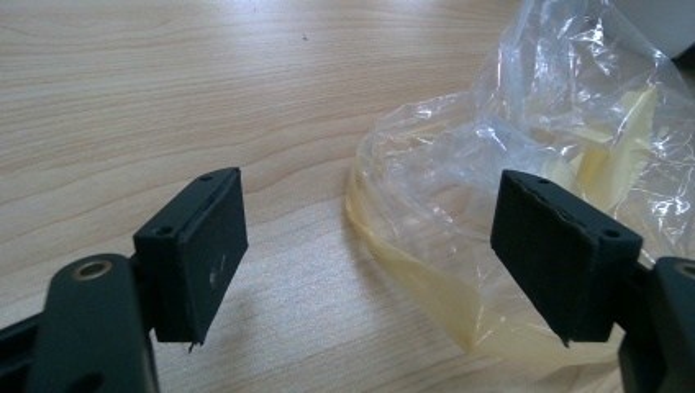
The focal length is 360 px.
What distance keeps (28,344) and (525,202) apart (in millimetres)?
108

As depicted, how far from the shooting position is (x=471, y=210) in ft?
0.535

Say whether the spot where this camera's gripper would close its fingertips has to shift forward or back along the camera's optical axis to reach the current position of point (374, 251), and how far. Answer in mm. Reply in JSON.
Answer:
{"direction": "forward", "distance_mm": 37}

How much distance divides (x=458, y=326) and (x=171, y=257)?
0.310 ft

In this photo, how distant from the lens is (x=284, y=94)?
18.9 cm

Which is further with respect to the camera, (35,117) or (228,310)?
(35,117)

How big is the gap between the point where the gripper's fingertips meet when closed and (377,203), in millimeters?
51

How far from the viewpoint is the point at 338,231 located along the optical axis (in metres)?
0.152

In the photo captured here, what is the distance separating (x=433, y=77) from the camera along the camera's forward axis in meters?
0.221

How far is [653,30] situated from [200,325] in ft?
1.217

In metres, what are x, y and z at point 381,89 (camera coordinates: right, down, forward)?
(0.019, -0.062, 0.206)

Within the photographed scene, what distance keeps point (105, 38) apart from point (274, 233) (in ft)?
0.475

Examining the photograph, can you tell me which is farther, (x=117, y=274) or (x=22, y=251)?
(x=22, y=251)

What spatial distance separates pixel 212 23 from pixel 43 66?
0.086 meters

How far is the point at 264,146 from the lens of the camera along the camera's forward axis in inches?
6.62

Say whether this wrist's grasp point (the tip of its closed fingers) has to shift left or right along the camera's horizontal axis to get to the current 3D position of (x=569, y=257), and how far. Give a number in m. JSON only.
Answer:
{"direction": "right", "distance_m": 0.044}

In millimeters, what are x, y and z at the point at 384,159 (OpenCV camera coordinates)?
(17, -17, 166)

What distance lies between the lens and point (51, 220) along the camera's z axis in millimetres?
131

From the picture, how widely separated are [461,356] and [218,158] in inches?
5.10

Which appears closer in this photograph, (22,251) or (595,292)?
(595,292)

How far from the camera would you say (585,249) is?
73 millimetres

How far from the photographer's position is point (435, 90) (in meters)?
0.215

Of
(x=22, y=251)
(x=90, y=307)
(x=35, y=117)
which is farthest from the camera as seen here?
(x=35, y=117)

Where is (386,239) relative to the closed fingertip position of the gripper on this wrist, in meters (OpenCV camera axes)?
(0.011, 0.023, 0.041)

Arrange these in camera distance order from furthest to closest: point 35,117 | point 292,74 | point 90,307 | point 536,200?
point 292,74 > point 35,117 > point 536,200 > point 90,307

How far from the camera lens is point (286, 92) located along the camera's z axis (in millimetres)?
190

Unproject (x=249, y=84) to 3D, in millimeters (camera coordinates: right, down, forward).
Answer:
(-52, -60, 188)
